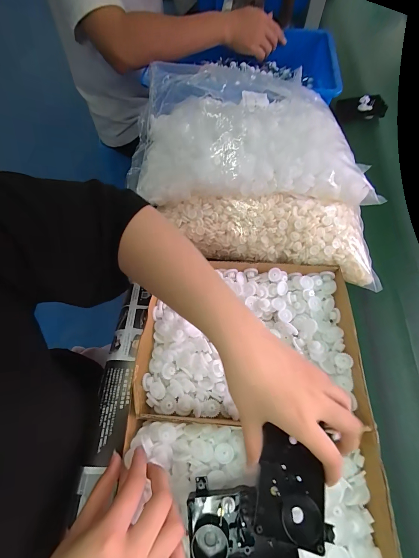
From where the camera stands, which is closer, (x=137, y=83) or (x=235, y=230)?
(x=235, y=230)

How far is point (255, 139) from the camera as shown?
34.3cm

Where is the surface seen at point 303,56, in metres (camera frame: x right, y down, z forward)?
(0.219, -0.520, 0.607)

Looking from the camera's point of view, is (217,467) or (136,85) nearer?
(217,467)

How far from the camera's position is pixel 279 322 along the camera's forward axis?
367 millimetres

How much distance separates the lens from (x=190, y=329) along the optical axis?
34.5cm

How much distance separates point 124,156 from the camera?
0.876 m

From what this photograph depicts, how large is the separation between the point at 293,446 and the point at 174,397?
0.467ft

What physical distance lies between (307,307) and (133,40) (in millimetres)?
656

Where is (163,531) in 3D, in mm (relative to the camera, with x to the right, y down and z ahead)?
(-39, 214, 220)

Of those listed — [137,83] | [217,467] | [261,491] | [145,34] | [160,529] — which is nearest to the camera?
[160,529]

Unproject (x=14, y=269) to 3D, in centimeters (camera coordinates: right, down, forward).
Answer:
(-21.4, -1.0, 28.6)

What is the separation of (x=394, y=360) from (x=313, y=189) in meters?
0.271

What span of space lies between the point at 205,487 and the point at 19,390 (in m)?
0.267

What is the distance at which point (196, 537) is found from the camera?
0.845 feet

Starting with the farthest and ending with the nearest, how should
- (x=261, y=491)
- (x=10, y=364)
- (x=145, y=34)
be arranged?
(x=145, y=34) → (x=10, y=364) → (x=261, y=491)

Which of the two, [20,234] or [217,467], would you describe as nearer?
[20,234]

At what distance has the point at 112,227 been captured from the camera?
0.278 meters

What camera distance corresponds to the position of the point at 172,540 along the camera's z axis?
8.61 inches

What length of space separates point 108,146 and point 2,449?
84.8cm

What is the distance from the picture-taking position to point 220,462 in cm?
28.5

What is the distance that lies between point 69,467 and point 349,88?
1172mm

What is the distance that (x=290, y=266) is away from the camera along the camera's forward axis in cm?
37.6
